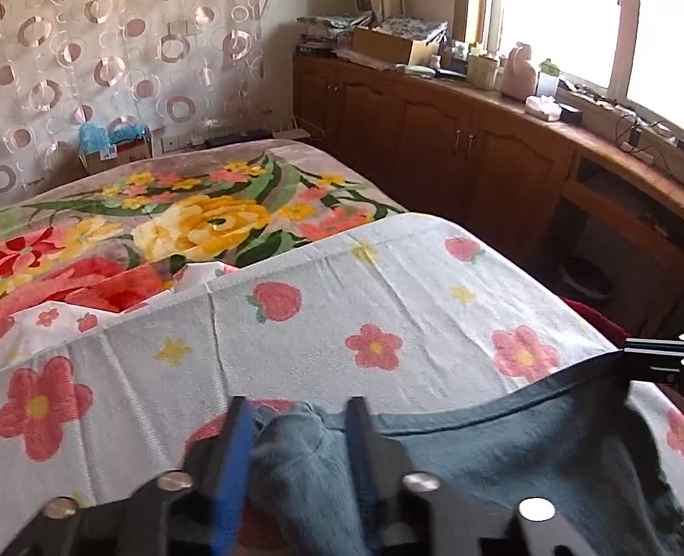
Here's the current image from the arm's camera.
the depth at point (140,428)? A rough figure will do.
16 centimeters or so.

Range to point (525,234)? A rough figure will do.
Looks like 120 centimeters.

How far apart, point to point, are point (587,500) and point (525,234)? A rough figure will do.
Approximately 119 centimeters.

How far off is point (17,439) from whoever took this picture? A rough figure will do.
Roughly 14 centimeters from the viewpoint.

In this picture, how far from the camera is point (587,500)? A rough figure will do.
Point (587,500) sits about 14 centimeters away.

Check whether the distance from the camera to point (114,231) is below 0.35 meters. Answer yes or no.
no

